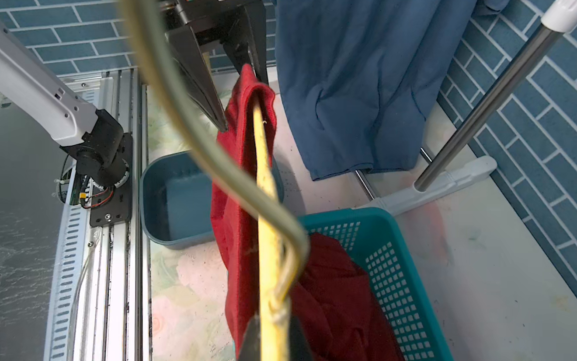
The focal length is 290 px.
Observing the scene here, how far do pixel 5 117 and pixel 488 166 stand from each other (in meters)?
1.056

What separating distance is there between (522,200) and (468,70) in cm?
27.2

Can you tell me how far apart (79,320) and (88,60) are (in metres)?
0.547

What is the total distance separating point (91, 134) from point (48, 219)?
0.698 ft

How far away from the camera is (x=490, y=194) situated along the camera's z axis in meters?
0.645

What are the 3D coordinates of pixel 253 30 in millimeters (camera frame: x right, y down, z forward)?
(-26, -105, 213)

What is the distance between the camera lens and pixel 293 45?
57.8 centimetres

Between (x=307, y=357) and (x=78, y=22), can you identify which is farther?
(x=78, y=22)

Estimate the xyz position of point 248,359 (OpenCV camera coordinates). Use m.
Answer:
(-0.010, 0.042, 0.076)

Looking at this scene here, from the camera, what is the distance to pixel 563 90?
512mm

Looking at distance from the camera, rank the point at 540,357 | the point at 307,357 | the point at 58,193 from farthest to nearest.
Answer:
the point at 58,193, the point at 540,357, the point at 307,357

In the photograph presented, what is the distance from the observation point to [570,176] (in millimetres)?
533

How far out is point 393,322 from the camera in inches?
18.60

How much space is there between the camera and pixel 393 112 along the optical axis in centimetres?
66.0

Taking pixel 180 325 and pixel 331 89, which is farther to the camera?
pixel 331 89

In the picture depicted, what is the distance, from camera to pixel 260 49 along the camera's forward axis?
8.61 inches

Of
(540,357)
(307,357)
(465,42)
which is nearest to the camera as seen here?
(307,357)

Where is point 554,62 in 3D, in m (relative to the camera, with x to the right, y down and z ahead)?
(0.439, -0.185, 0.513)

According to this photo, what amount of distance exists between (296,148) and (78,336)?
1.618ft

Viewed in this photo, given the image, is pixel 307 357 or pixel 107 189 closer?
pixel 307 357

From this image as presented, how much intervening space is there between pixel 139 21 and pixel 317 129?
614 millimetres

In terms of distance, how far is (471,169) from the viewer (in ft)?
2.050

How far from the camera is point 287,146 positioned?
0.653m
